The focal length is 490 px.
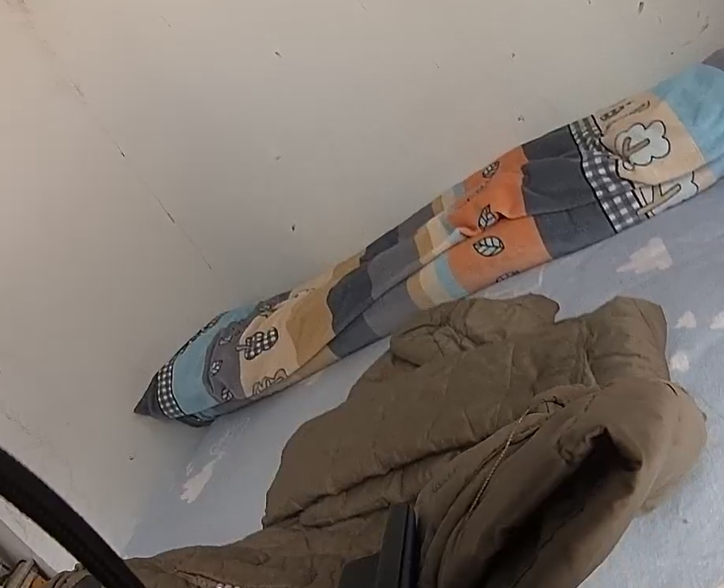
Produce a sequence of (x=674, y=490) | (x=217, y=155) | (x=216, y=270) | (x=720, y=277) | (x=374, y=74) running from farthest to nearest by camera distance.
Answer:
(x=216, y=270) > (x=217, y=155) > (x=374, y=74) > (x=720, y=277) > (x=674, y=490)

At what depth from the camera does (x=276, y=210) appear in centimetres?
147.2

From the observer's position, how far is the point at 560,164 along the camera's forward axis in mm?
775

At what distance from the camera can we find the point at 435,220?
968mm

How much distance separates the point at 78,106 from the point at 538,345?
1733 mm

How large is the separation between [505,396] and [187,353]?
1.005 meters

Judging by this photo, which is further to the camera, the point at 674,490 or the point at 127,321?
the point at 127,321

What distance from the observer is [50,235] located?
1.215 m

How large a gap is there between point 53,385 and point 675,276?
1.303 meters

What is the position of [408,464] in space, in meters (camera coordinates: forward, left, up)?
(0.433, -0.042, -0.157)

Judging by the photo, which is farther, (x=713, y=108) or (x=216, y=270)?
(x=216, y=270)

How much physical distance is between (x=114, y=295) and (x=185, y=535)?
79.1cm

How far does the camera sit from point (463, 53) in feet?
3.658

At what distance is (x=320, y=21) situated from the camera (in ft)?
3.844

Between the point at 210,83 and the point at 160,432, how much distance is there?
100.7 centimetres

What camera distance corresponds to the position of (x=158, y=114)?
4.678ft

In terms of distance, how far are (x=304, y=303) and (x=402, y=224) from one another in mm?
370

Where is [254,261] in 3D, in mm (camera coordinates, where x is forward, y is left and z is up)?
(1580, 350, 115)

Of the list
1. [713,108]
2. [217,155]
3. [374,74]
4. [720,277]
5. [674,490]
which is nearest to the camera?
[674,490]

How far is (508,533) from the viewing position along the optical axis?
2.91 inches

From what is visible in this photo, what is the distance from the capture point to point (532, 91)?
110.4 cm

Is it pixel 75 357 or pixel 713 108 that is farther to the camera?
pixel 75 357

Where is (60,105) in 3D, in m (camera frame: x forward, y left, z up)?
(1.392, 1.064, 0.708)
